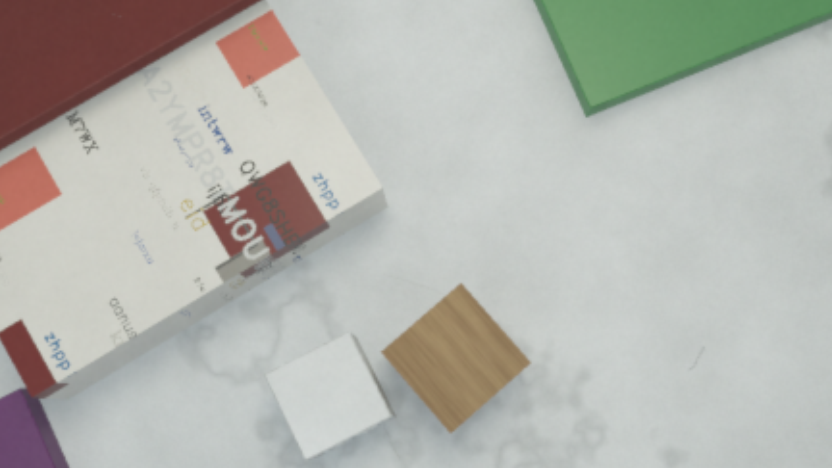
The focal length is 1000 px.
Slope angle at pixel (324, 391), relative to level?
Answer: 0 deg
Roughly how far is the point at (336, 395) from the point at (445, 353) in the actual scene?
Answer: 4.0 cm
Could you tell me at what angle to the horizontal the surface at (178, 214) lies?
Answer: 0 deg
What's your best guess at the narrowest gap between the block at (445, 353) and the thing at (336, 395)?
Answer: 0.6 cm
